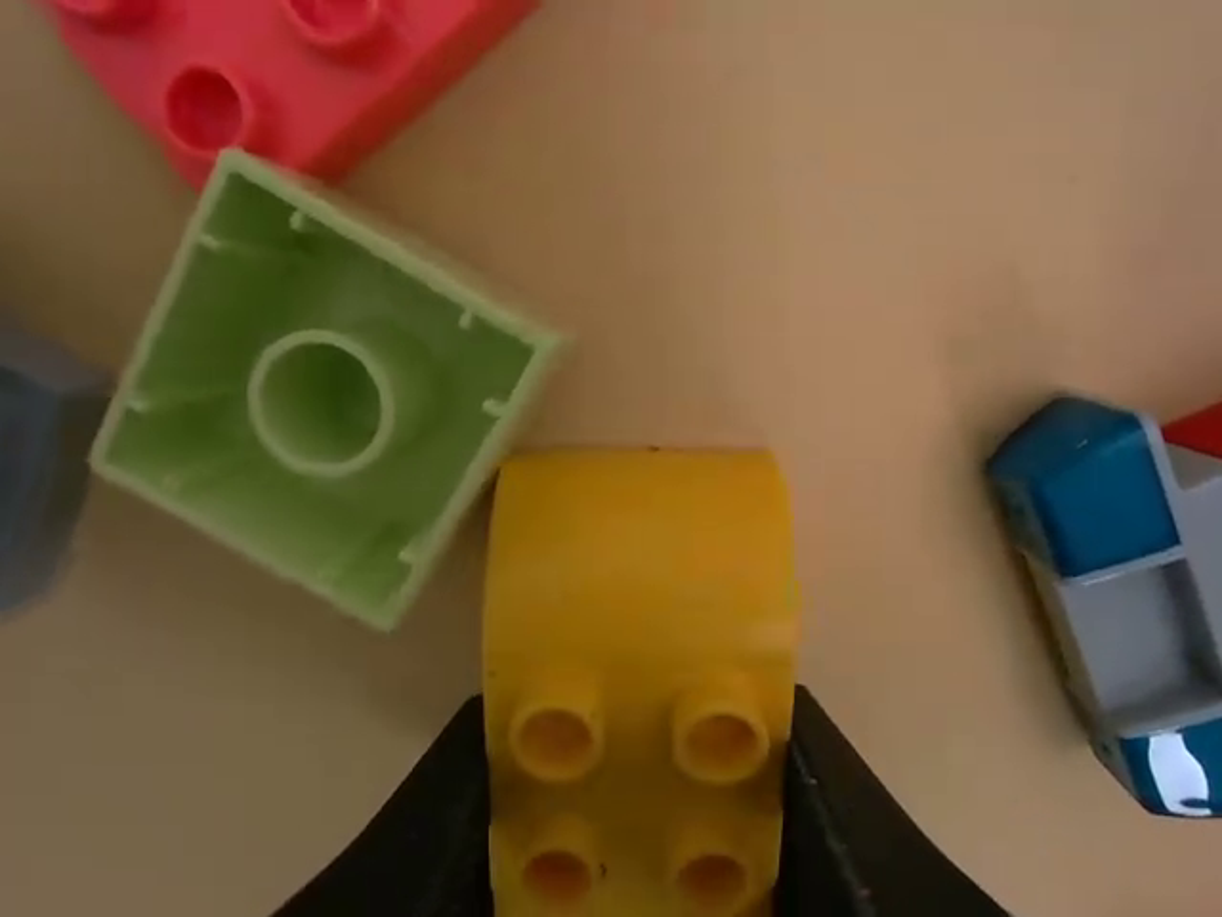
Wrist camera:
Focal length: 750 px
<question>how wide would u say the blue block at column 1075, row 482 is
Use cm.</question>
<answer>About 1.6 centimetres</answer>
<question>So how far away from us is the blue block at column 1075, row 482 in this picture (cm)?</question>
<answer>About 7.6 centimetres</answer>
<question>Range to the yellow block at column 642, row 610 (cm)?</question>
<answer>About 7.1 centimetres</answer>
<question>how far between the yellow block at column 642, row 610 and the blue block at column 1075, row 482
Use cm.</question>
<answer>About 4.7 centimetres</answer>
